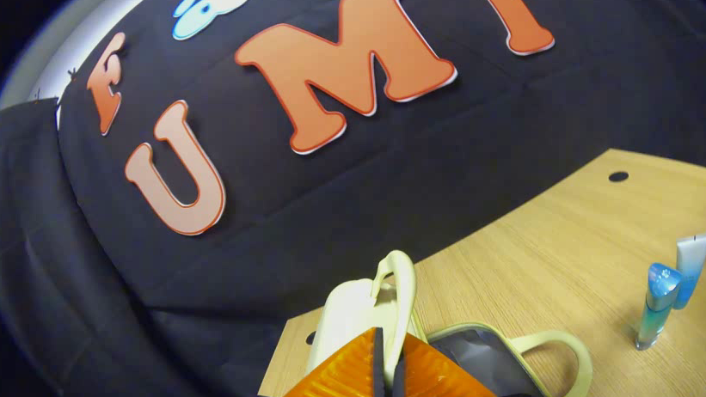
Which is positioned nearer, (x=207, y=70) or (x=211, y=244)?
(x=207, y=70)

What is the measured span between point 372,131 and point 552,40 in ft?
1.814

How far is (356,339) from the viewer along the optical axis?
120 millimetres

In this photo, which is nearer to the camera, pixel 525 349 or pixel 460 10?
pixel 525 349

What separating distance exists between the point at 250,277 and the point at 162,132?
0.500 meters

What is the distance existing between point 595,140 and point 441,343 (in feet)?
2.420

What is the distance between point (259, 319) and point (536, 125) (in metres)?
0.993

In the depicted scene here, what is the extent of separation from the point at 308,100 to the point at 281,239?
371 mm

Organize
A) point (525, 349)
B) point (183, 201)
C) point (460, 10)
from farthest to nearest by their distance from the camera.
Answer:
point (183, 201), point (460, 10), point (525, 349)

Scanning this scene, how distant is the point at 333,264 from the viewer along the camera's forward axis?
0.683 metres

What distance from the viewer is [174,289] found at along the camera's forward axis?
0.710 meters

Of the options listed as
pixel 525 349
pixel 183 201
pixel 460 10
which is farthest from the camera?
pixel 183 201

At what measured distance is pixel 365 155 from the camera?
22.98 inches

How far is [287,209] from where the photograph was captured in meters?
0.625

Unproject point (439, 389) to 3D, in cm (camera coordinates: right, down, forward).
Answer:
(2.9, 7.9, 7.3)

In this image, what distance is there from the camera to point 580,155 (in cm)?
56.3

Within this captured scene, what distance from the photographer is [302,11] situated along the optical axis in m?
0.465

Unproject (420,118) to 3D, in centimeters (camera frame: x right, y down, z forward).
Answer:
(14.1, -19.8, 55.5)

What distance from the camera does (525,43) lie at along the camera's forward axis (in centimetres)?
46.1

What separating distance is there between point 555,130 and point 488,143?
0.671 ft

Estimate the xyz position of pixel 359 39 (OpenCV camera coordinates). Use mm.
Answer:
(3, -376, 487)

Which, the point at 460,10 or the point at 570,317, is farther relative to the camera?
the point at 460,10

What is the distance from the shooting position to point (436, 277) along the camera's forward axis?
0.613 metres
